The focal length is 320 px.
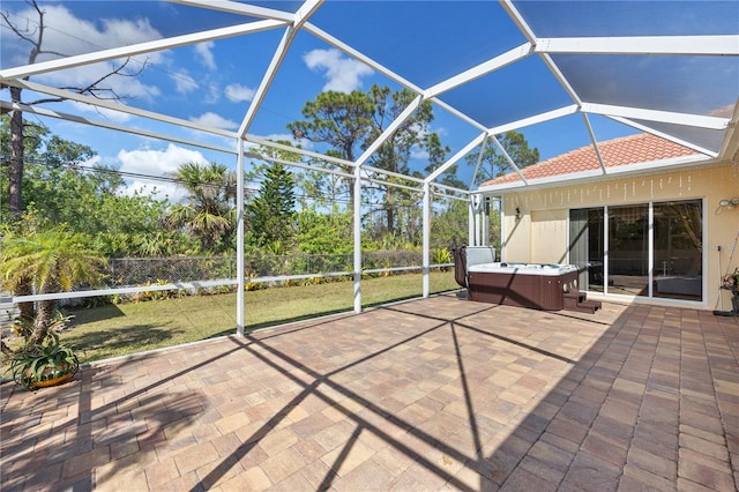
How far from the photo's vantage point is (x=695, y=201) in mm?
7090

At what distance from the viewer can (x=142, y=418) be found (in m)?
2.70

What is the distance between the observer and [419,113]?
907 cm

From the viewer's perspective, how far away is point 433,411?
2.75m

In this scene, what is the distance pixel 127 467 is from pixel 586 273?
33.0 ft

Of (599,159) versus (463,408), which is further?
(599,159)

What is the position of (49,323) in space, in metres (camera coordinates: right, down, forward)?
(-3.61, 0.88, 3.56)

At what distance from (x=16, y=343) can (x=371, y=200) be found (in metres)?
14.5

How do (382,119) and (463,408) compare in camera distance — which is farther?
(382,119)

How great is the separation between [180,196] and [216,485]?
36.1ft

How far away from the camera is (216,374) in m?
3.59

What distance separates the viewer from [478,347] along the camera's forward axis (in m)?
4.39

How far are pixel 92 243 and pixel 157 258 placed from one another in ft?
4.68

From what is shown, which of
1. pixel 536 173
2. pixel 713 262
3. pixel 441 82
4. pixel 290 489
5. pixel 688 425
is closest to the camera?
pixel 290 489

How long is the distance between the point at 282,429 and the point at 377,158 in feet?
45.2

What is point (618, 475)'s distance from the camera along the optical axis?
1985 millimetres

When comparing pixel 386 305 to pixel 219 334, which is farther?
pixel 386 305

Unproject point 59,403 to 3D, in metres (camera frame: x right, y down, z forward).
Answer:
(-2.91, 1.48, 2.97)

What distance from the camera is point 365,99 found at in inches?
507

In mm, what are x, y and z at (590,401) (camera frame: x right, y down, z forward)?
(2047, 1438, 2924)

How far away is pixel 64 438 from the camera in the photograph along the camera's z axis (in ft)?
7.96

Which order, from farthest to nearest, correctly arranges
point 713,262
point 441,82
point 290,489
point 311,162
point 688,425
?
1. point 311,162
2. point 713,262
3. point 441,82
4. point 688,425
5. point 290,489

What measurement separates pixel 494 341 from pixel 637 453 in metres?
2.44
